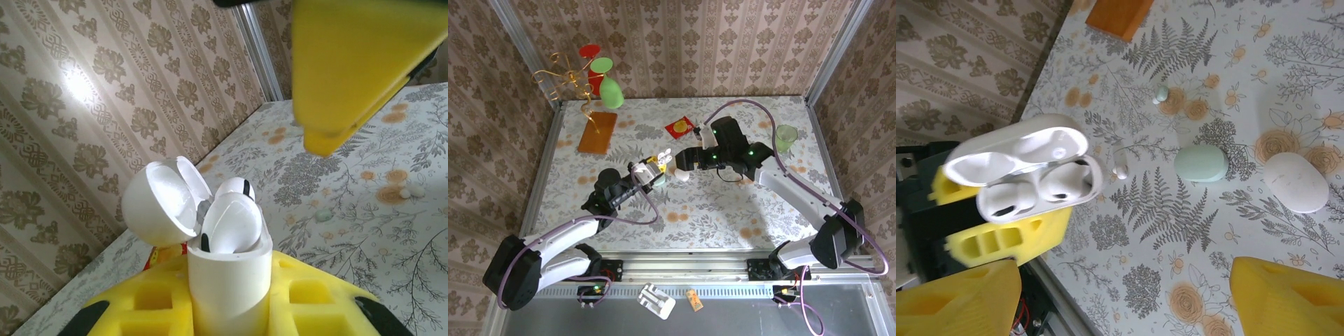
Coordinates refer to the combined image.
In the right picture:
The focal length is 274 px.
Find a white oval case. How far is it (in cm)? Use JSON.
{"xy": [1296, 183], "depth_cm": 24.0}
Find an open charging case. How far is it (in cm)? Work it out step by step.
Pixel: (1029, 175)
Opposite edges: (1006, 127), (1036, 214)
Size in the image = √((1036 - 1006)² + (214 - 127)²) = 92 px
Real size ≈ 4.0 cm
Distance from the camera = focal length × real size / size in the image = 274 × 4.0 / 92 = 11.9 cm
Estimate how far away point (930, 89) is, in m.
0.550
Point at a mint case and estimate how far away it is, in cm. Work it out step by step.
Pixel: (1203, 163)
Opposite edges: (1174, 163), (1228, 163)
Size in the image = 1228 - 1174 = 54 px
Real size ≈ 6.0 cm
Distance from the camera = focal length × real size / size in the image = 274 × 6.0 / 54 = 30.4 cm
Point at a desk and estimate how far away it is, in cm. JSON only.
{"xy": [1288, 92], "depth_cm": 28.6}
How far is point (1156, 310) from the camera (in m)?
0.323
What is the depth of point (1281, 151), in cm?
27.8
